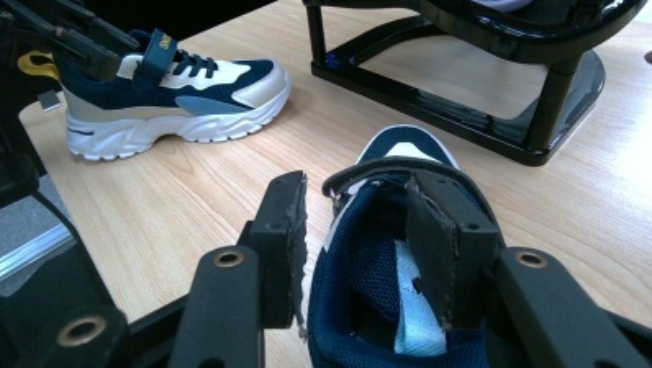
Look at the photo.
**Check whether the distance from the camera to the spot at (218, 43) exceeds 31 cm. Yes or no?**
Yes.

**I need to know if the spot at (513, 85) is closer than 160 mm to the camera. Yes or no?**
No.

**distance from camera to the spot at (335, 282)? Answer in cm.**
13.5 cm.

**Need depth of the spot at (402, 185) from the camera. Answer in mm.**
150 mm.

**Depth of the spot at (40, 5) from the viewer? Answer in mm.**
279 mm.

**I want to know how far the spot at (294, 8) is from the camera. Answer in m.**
0.585 m.

